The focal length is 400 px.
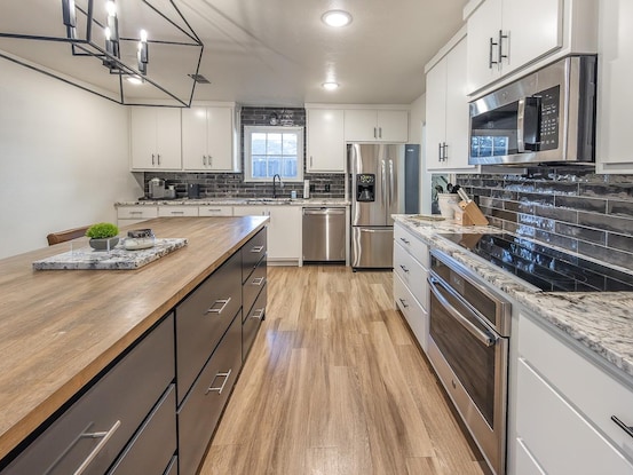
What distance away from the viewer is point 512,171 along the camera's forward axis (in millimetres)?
2276

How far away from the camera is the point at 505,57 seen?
1.91 metres

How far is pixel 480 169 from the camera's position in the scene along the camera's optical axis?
249cm

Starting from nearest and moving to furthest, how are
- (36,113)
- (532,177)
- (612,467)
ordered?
(612,467)
(532,177)
(36,113)

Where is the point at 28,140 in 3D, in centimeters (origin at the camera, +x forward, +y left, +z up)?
(357, 261, 88)

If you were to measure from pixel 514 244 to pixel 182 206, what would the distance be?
424 centimetres

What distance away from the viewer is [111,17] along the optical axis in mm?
1575

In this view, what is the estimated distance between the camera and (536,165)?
187cm

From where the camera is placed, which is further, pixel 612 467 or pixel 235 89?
pixel 235 89

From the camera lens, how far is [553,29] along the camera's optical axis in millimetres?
1513

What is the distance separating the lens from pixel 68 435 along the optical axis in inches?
27.7

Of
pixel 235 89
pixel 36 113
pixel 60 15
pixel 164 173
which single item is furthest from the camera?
pixel 164 173

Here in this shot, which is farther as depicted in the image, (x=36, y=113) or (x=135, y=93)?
(x=135, y=93)

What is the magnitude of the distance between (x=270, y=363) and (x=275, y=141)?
13.3ft

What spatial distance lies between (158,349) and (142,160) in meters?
4.99

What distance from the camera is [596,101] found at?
1.42 metres

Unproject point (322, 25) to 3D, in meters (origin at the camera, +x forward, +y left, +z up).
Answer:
(2.77, -0.04, 1.47)

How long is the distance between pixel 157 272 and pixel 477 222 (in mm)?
2215

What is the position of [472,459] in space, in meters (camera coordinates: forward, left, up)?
(1.68, -0.65, -0.92)

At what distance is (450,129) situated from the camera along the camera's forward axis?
2.93 m

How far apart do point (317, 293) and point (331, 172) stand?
2170 millimetres

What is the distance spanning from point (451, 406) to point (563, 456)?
1074mm

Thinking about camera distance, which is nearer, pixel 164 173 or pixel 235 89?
pixel 235 89
